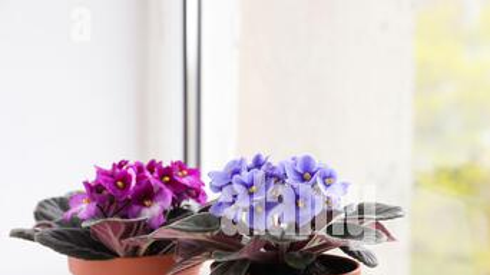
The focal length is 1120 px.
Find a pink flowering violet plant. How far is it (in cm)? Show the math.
Position in the image: (118, 211)
Endpoints: (12, 235), (202, 184)
Span in pixels = sqrt((202 - 12)^2 + (235 - 184)^2) = 197 px
Physical span: about 19.4 cm
Depth = focal length * physical span / span in pixels = 1120 * 19.4 / 197 = 110.3 cm
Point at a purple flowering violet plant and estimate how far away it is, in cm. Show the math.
Position in the image: (277, 224)
Endpoints: (148, 235), (400, 209)
Span in pixels = sqrt((400 - 148)^2 + (235 - 209)^2) = 253 px
Physical span: about 23.1 cm
Depth = focal length * physical span / span in pixels = 1120 * 23.1 / 253 = 102.3 cm
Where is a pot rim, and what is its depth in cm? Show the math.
Position in the image: (126, 268)
Endpoints: (69, 268), (199, 268)
Span in pixels = 199 - 69 = 130 px
Physical span: about 12.9 cm
Depth = focal length * physical span / span in pixels = 1120 * 12.9 / 130 = 111.1 cm
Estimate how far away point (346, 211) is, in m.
1.056
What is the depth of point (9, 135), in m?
1.433
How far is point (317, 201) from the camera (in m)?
1.001
